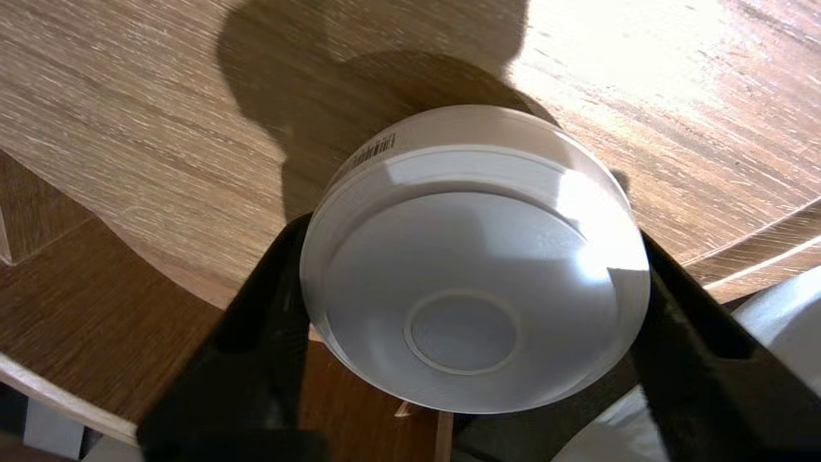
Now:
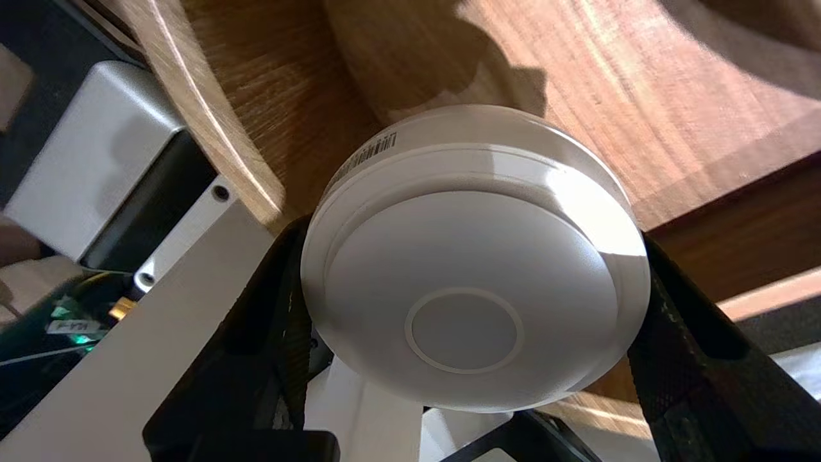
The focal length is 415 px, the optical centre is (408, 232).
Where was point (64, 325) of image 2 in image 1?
out of view
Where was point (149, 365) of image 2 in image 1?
out of view
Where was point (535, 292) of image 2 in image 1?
on the gripper
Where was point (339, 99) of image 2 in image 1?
[163, 314]
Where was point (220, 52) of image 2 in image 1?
[37, 352]
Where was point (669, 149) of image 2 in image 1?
hidden
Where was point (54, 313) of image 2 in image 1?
out of view
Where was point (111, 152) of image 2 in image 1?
hidden
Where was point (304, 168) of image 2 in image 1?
[122, 383]
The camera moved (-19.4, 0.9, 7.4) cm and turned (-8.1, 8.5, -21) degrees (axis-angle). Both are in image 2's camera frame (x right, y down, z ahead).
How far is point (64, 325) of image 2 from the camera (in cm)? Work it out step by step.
In image 1: out of view, so can't triangulate
Estimated depth ≈ 29.8 cm
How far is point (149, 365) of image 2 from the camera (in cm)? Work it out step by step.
In image 1: out of view, so can't triangulate
Estimated depth ≈ 14.4 cm
